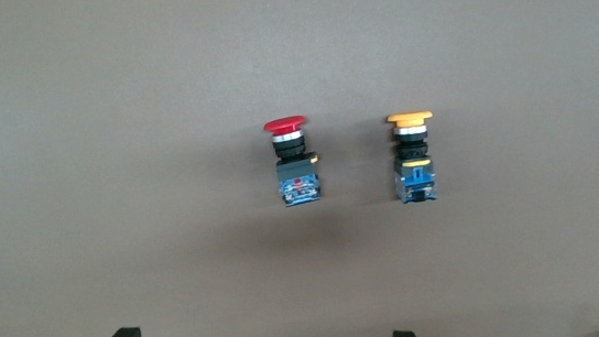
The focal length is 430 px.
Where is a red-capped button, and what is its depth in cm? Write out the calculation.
Pixel: (285, 124)
Opposite edges: (266, 130), (305, 120)
Span in pixels = √((305 - 266)² + (130 - 120)²) = 40 px
Physical span ≈ 3.6 cm
Depth = focal length · physical span / span in pixels = 430 · 3.6 / 40 = 38.7 cm
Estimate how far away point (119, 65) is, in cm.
39.8
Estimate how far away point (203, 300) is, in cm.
44.2
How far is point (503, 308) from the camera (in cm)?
43.6
